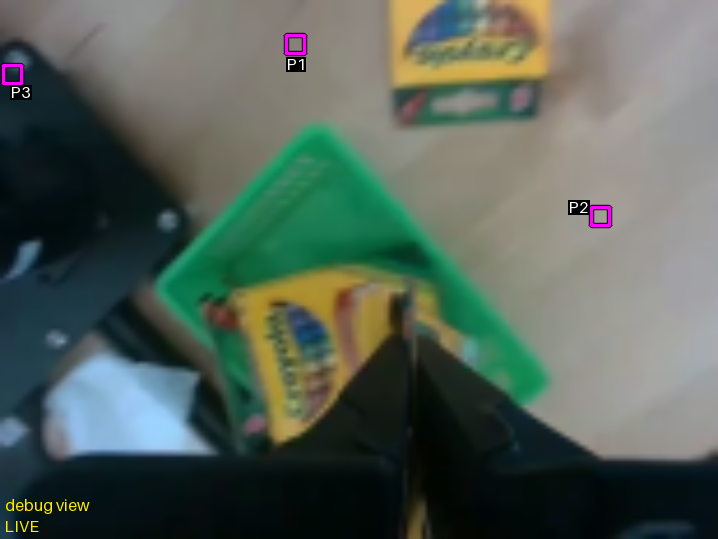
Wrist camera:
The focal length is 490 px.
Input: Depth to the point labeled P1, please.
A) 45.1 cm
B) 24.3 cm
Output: B) 24.3 cm
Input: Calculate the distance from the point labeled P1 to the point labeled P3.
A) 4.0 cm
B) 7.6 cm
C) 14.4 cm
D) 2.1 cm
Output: C) 14.4 cm
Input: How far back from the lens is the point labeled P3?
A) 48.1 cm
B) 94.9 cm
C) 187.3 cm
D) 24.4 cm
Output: D) 24.4 cm
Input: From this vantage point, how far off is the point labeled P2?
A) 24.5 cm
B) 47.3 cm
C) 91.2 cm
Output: A) 24.5 cm
